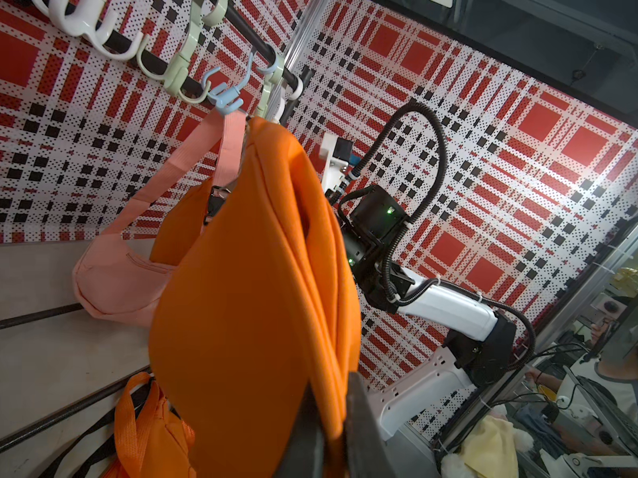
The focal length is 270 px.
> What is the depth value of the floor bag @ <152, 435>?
42.2 centimetres
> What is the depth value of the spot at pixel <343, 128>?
83.8 centimetres
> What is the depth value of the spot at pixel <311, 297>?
7.8 centimetres
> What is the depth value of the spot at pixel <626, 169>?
58.8 centimetres
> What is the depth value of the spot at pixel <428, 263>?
76.3 centimetres
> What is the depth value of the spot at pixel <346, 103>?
83.2 centimetres
